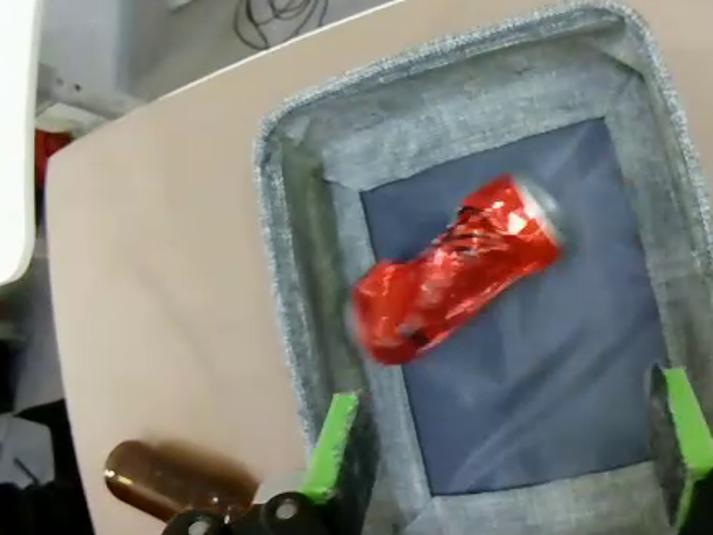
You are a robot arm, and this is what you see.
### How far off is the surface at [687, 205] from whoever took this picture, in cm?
26.3

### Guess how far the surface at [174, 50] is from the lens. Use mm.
1640

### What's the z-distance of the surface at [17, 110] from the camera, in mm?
612

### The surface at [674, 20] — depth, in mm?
308

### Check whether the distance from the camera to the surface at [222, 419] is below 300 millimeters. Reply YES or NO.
NO

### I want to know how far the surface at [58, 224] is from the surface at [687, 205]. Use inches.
21.1

